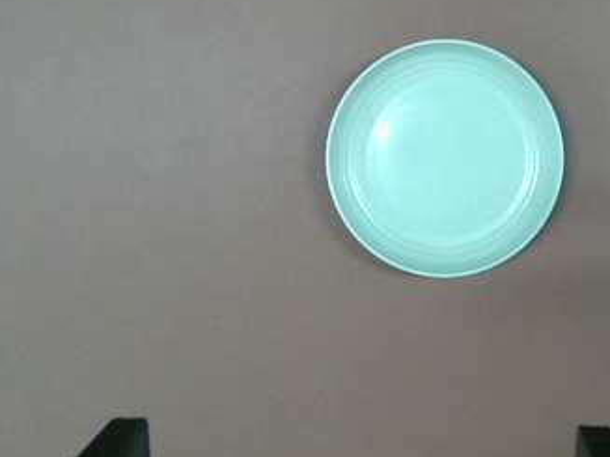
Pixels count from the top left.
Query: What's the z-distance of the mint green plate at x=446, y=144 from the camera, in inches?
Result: 24.7 inches
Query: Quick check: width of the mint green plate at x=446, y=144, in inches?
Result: 7.9 inches
